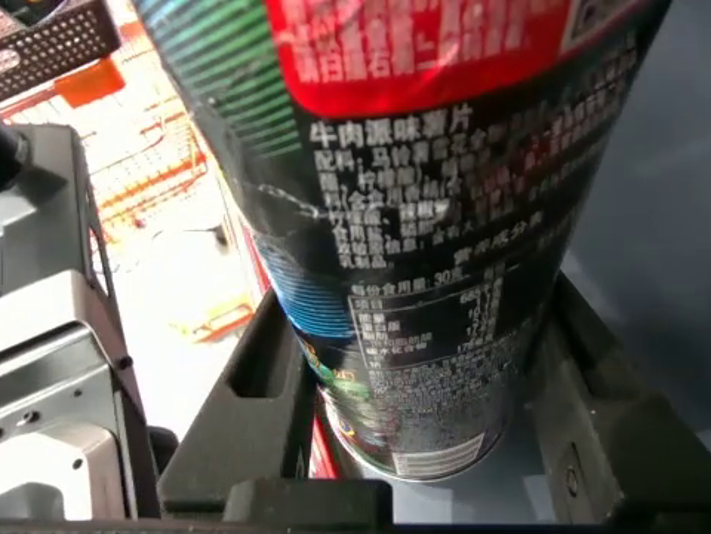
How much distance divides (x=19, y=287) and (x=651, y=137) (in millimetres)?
456

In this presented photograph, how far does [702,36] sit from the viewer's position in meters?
0.276

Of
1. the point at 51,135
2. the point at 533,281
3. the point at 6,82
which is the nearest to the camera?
the point at 533,281

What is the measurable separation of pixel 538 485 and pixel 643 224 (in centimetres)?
13.2

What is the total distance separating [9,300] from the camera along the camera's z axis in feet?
1.273

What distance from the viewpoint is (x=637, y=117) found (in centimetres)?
25.8

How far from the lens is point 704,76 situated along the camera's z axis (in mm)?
263

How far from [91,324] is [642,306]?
0.366m

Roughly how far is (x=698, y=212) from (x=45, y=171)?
0.515m

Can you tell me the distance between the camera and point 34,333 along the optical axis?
36.8 centimetres

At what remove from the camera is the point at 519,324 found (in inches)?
3.30

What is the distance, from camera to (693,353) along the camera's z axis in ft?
0.614

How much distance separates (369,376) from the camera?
88 mm

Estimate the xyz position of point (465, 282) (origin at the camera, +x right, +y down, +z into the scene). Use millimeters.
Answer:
(16, 2, 69)

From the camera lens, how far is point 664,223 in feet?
0.723

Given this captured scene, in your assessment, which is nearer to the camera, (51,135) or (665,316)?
(665,316)

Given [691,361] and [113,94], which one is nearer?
[691,361]

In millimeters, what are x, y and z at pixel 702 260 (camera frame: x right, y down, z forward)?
(156, -3, 207)

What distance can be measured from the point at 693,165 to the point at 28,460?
1.422 feet

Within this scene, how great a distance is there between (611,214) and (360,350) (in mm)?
197

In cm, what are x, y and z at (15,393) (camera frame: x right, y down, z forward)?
(-25.0, 9.3, 36.9)

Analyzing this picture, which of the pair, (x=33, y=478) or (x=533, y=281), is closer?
(x=533, y=281)

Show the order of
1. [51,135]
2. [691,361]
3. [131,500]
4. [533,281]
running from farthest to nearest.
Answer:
[51,135]
[131,500]
[691,361]
[533,281]
